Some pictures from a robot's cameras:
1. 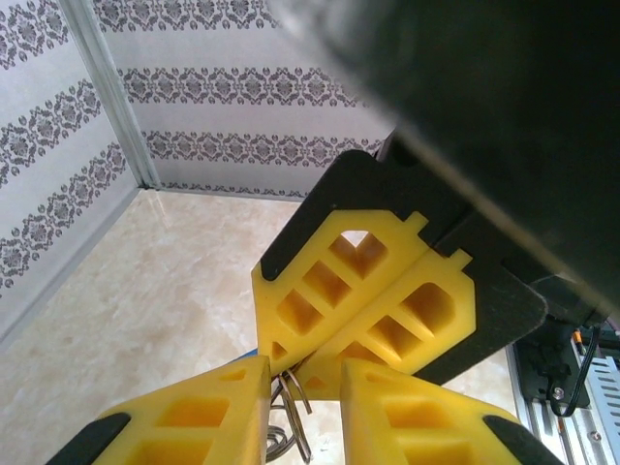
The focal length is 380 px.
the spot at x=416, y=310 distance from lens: 8.8 cm.
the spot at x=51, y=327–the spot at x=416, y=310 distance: 66.0 cm.
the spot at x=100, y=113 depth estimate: 75.9 cm.
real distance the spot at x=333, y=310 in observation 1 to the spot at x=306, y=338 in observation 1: 1.2 cm.
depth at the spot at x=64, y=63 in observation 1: 66.6 cm.
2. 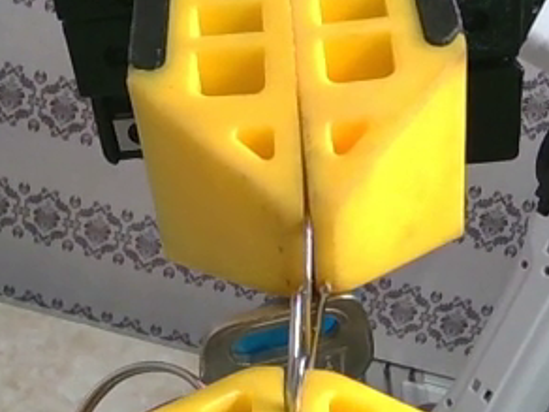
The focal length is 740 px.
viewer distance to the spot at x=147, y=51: 11.3 cm.
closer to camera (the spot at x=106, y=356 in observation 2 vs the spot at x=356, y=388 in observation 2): The spot at x=356, y=388 in observation 2.
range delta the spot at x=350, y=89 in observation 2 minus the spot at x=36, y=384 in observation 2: -60.7 cm.
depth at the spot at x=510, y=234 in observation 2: 79.7 cm.
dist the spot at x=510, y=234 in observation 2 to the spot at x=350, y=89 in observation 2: 73.6 cm.
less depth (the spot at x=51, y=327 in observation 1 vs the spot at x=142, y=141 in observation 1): The spot at x=51, y=327 in observation 1.
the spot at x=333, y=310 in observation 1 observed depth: 9.0 cm.
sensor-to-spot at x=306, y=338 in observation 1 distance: 9.6 cm.
